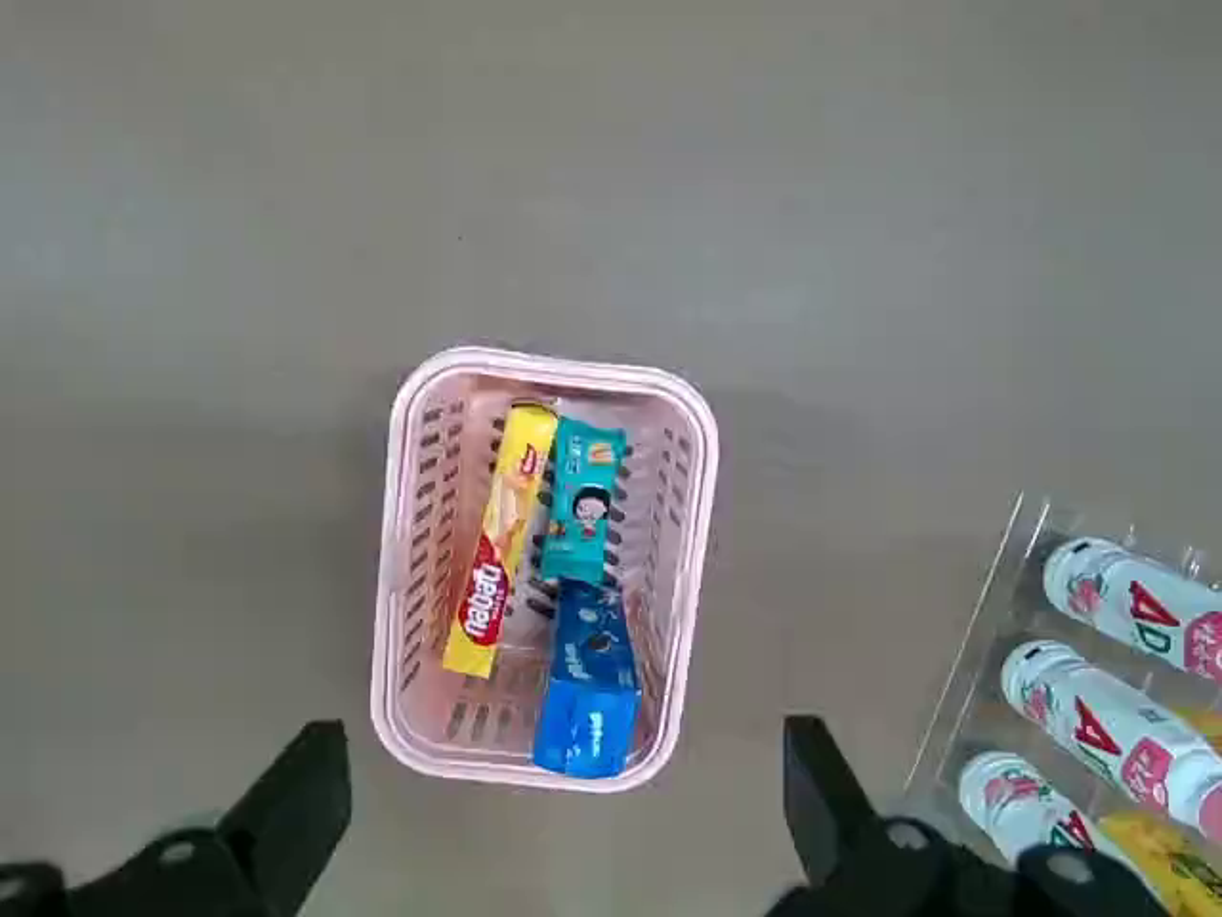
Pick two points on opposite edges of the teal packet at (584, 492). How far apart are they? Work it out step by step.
Real span ≈ 12.2 cm
Opposite edges: (574, 577), (592, 426)
Span in pixels = sqrt((592 - 574)^2 + (577 - 426)^2) = 152 px
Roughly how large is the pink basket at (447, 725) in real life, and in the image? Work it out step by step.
Real span ≈ 27.5 cm
Opposite edges: (512, 783), (564, 360)
Span in pixels = sqrt((564 - 512)^2 + (783 - 360)^2) = 426 px
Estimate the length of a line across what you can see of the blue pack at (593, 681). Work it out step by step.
Real span ≈ 5.4 cm
Opposite edges: (551, 675), (638, 689)
Span in pixels = sqrt((638 - 551)^2 + (689 - 675)^2) = 88 px
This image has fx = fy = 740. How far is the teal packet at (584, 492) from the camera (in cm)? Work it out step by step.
Depth = focal length * real span / span in pixels = 740 * 12.2 / 152 = 59.4 cm
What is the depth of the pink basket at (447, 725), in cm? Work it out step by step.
Depth = focal length * real span / span in pixels = 740 * 27.5 / 426 = 47.8 cm
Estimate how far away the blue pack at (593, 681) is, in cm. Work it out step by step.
Depth = focal length * real span / span in pixels = 740 * 5.4 / 88 = 45.4 cm
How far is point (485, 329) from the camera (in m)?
0.59
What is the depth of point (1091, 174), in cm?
58.0
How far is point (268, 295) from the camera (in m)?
0.58
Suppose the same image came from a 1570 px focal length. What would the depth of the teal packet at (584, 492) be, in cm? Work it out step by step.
Depth = focal length * real span / span in pixels = 1570 * 12.2 / 152 = 126.0 cm
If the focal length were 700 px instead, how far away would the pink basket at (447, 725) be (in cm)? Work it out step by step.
Depth = focal length * real span / span in pixels = 700 * 27.5 / 426 = 45.2 cm
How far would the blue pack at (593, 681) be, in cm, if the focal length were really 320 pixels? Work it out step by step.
Depth = focal length * real span / span in pixels = 320 * 5.4 / 88 = 19.6 cm
